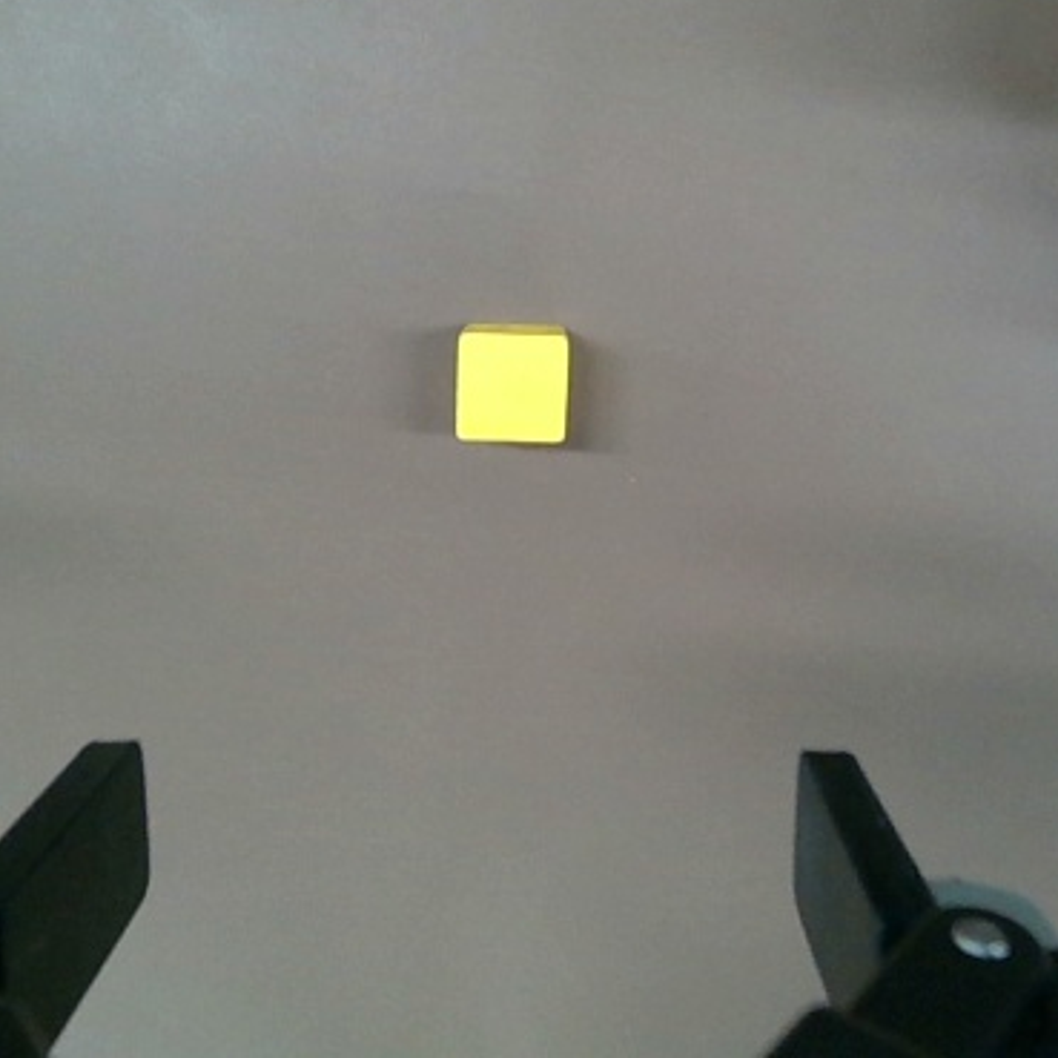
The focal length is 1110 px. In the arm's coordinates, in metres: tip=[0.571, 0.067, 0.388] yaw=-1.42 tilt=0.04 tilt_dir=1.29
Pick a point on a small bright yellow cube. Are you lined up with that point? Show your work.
Small bright yellow cube: at (511, 368)
Spot straight below the gripper: (552, 433)
Gap right in the image ~ -0.018 m
Gap up in the image ~ 0.030 m
Image right, in the arm's axes = (cos(yaw), sin(yaw)) = (cos(-1.42), sin(-1.42)) = (0.150, -0.989)
Image up, in the arm's axes = (-sin(yaw), cos(yaw)) = (0.989, 0.150)
Move = gap right * image right + gap up * image up = -0.018 * (0.150, -0.989) + 0.030 * (0.989, 0.150) = (0.027, 0.022) m
New position = tip + move = (0.571, 0.067) + (0.027, 0.022) = (0.598, 0.089) m
Length of the move = sqrt(0.027**2 + 0.022**2) = 0.035 m
Lined up (within 0.02 m)? 0.035 >= 0.02, so no
